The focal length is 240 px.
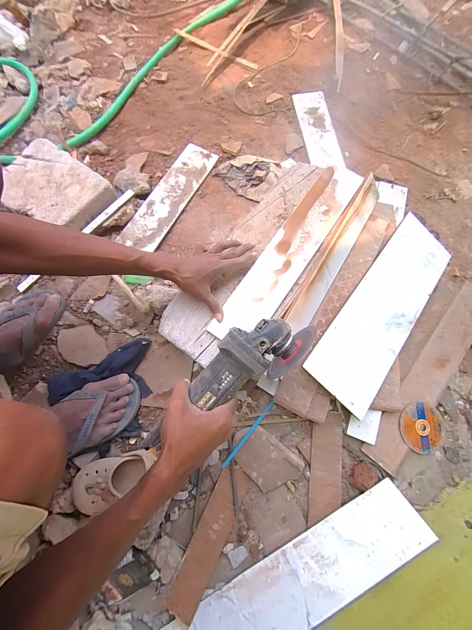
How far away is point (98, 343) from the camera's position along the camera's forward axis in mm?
537

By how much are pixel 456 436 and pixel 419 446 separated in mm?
91

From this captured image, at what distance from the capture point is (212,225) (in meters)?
0.640

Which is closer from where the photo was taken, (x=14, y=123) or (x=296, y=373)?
(x=296, y=373)

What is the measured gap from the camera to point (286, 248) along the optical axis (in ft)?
1.638

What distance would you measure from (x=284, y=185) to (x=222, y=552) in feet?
2.522

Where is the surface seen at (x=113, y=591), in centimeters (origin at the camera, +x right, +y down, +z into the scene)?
(-21.3, 47.8, 41.0)

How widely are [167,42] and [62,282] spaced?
0.892m

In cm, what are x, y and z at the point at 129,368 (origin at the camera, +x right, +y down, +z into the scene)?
(-23.0, 11.5, 51.2)

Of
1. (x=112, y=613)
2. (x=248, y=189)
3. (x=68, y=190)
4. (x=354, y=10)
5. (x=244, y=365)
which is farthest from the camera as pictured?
(x=354, y=10)

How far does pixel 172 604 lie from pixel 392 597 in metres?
0.364

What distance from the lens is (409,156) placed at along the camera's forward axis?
71.1cm

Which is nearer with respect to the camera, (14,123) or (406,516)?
(406,516)

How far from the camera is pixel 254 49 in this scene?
772 millimetres

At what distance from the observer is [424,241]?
59.1 cm

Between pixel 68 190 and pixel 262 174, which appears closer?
pixel 68 190

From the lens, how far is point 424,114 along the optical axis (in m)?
0.733

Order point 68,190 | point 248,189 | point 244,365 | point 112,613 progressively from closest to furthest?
1. point 244,365
2. point 112,613
3. point 68,190
4. point 248,189

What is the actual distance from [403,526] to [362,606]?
133 millimetres

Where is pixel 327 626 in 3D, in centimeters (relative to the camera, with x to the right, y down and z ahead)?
(13.9, 47.3, 36.1)

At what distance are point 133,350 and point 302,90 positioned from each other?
915mm

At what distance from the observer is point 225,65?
2.513 feet

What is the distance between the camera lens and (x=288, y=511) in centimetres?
47.6
